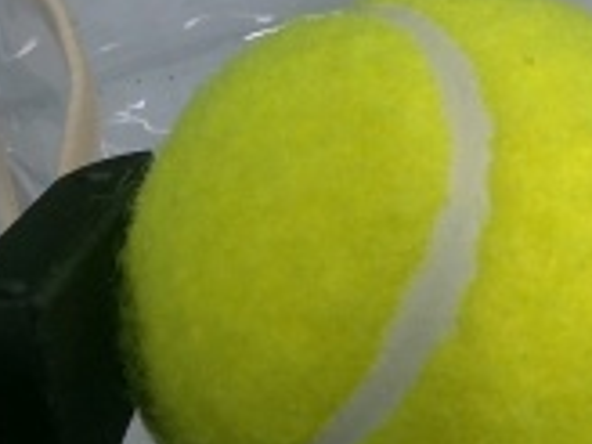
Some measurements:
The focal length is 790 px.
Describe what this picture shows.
A close-up of a yellow-green tennis ball with a pale curved seam, next to a black object, with shiny grey, plastic-like material and a beige strip behind.

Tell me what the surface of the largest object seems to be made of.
It seems to be covered in fuzzy felt.

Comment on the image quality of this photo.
The image is low in resolution and looks rather soft, with little fine detail.

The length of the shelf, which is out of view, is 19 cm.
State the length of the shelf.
The shelf is 19 cm long.

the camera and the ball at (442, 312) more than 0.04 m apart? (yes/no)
yes

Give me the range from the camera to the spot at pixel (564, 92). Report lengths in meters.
0.070 m

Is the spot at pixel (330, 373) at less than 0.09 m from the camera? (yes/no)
yes

